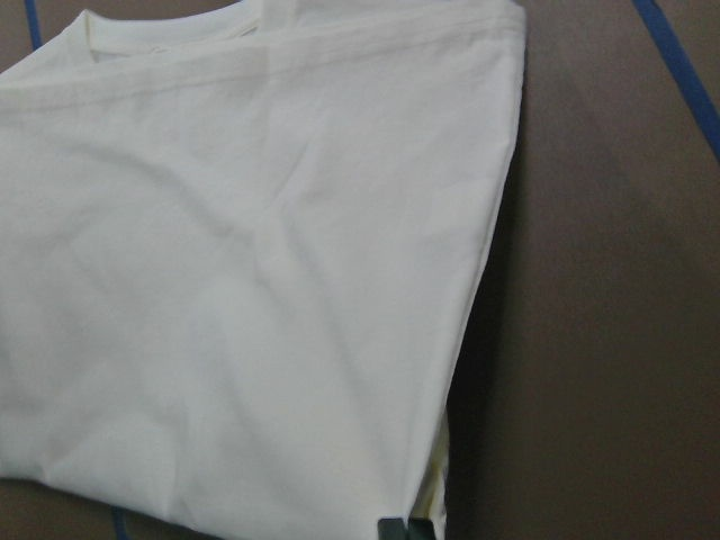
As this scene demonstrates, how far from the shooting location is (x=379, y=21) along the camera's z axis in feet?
0.958

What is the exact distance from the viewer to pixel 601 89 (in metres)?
0.268

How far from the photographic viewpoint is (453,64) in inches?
10.82

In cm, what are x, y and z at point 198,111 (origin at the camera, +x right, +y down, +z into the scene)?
(-10.0, -9.6, 32.0)

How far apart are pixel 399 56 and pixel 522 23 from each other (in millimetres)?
69

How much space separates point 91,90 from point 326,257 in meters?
0.220

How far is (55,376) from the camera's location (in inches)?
12.70

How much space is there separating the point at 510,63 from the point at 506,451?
0.199m

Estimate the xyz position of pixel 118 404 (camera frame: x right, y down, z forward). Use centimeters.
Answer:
(-14.2, 8.0, 30.4)

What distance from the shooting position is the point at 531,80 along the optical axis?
0.920ft

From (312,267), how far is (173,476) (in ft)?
0.435

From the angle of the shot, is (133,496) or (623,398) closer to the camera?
(623,398)

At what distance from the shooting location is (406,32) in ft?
0.936

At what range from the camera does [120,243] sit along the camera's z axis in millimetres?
320

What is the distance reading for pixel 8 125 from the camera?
1.223 feet

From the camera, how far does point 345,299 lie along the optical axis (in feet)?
0.815

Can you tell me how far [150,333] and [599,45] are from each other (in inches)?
11.60

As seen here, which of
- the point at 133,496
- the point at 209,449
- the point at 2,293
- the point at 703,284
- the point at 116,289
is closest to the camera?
the point at 703,284

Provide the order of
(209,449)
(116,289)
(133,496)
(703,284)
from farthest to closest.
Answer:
1. (116,289)
2. (133,496)
3. (209,449)
4. (703,284)

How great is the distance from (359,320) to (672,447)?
5.99 inches

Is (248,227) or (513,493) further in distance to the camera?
(248,227)

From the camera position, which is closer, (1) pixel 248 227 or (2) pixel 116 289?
(1) pixel 248 227

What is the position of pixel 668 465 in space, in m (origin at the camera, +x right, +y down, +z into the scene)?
(0.138, 0.089, 0.233)
